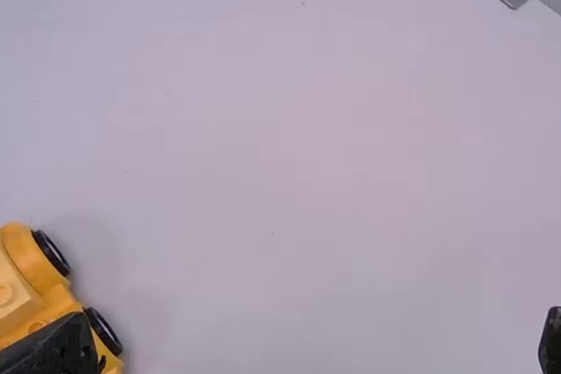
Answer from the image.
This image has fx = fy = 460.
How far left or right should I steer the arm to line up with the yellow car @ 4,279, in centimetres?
Roughly 13.3 cm left.

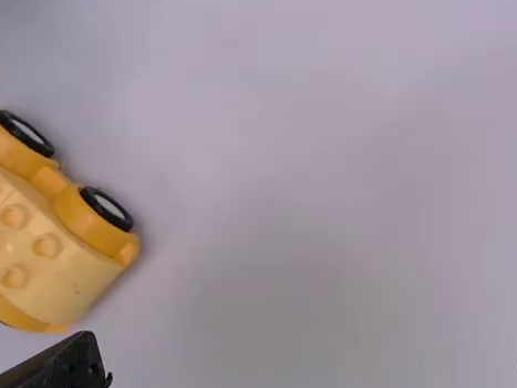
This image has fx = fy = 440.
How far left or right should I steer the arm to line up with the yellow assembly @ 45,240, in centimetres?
Roughly 10.2 cm left.

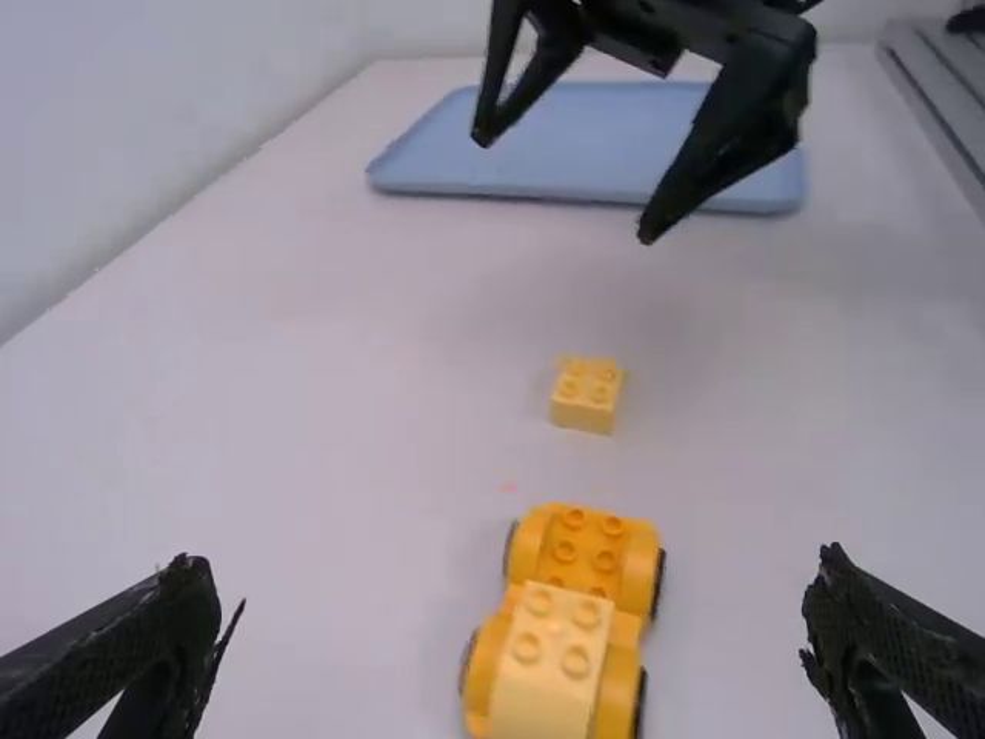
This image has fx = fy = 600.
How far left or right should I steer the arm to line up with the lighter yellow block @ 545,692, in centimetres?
Roughly 1.2 cm right.

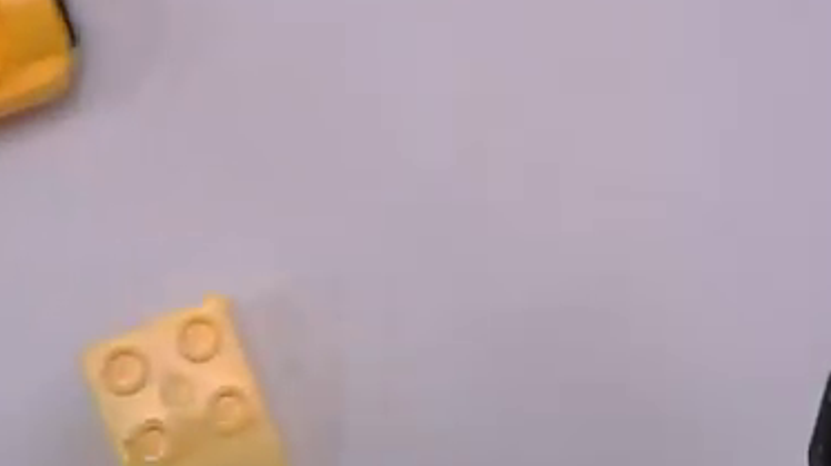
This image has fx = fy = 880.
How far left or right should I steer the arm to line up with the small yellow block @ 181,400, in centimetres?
Roughly 4.2 cm left.

